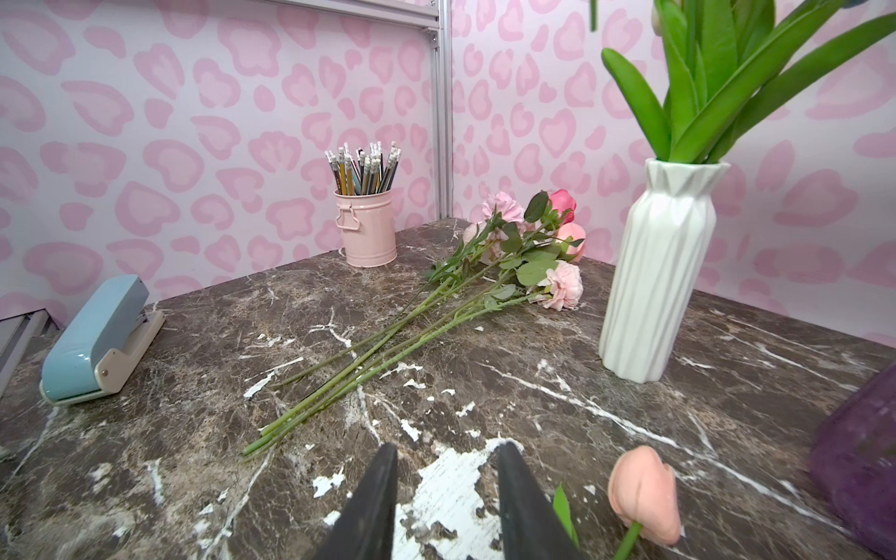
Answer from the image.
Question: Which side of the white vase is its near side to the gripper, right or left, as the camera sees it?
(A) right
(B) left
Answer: B

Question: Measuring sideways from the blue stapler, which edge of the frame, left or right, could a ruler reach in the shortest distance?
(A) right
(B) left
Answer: B

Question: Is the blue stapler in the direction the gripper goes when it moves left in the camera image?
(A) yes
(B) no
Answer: A

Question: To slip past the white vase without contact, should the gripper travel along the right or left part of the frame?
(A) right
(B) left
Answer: B

